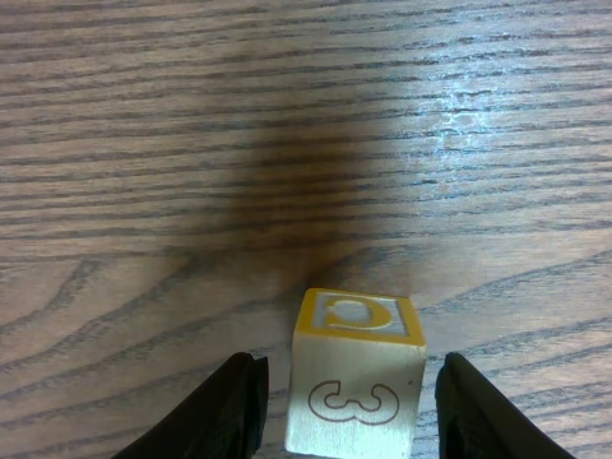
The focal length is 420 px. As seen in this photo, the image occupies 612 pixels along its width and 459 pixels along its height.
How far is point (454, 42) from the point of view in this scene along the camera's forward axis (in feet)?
0.334

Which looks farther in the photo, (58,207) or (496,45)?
(58,207)

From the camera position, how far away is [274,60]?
4.28 inches

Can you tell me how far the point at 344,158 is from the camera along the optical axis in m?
0.111

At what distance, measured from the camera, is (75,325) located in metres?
0.131

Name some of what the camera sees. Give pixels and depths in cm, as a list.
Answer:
- pale cube [357, 323]: 9.6 cm

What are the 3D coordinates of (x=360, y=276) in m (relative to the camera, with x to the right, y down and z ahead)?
(0.015, 0.013, 0.116)

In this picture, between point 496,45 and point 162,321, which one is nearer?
point 496,45

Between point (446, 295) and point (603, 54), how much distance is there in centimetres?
7.4

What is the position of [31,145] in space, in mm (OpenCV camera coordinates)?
(-77, -23, 122)

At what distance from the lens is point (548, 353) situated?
113 millimetres

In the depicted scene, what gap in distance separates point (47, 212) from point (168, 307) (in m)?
0.044

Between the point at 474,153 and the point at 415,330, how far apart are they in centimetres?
4.9

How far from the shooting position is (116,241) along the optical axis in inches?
4.87

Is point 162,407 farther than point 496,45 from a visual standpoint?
Yes

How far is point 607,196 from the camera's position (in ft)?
0.340

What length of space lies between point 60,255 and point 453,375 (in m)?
0.113

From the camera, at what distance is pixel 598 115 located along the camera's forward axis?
0.329 ft
